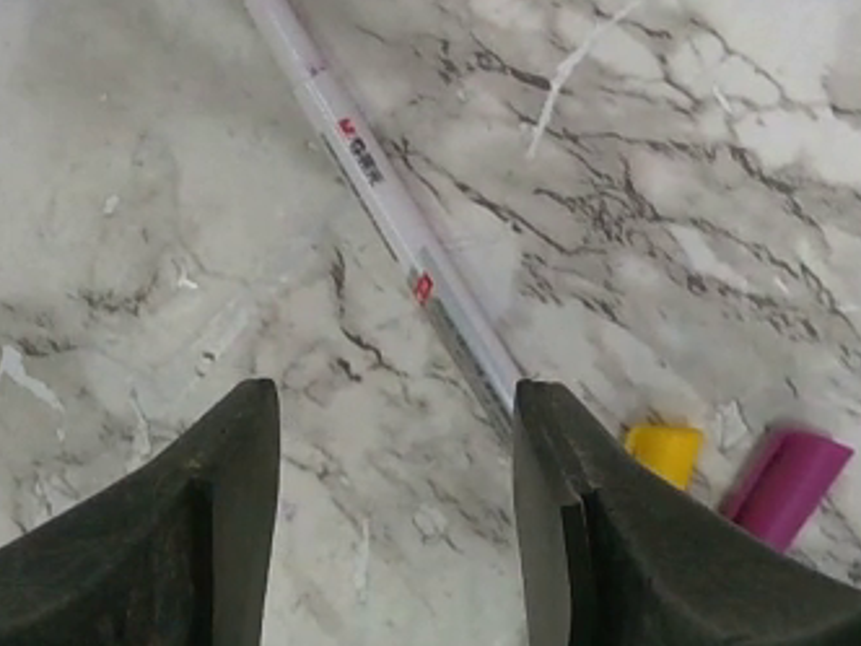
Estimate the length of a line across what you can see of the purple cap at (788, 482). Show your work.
Real size: about 1.5 cm
Endpoints: (754, 460), (819, 503)
Size in the image = sqrt((819 - 754)^2 + (503 - 460)^2) = 78 px
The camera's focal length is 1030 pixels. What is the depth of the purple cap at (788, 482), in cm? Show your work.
Distance = focal length * real size / size in the image = 1030 * 1.5 / 78 = 19.8 cm
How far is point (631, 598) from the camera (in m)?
0.07
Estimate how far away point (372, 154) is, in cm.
20.9
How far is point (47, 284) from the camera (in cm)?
22.7
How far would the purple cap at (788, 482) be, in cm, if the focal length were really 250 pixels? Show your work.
Distance = focal length * real size / size in the image = 250 * 1.5 / 78 = 4.8 cm
